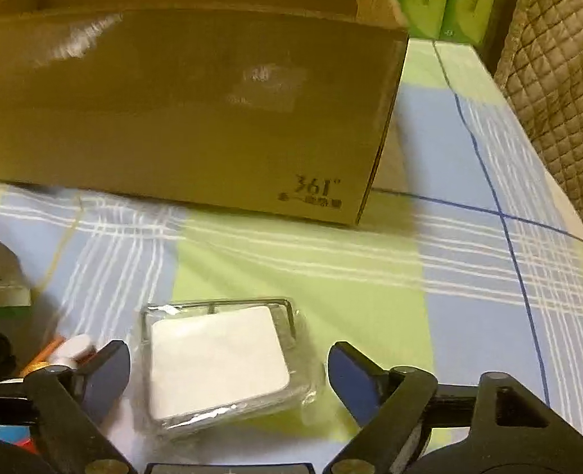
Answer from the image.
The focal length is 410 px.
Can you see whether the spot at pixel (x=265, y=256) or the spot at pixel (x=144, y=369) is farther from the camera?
The spot at pixel (x=265, y=256).
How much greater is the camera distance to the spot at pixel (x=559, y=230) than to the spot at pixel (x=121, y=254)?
About 6.0 cm.
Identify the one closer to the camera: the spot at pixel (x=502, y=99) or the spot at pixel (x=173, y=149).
The spot at pixel (x=173, y=149).
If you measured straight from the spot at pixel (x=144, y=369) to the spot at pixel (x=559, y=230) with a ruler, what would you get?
About 31.1 cm.
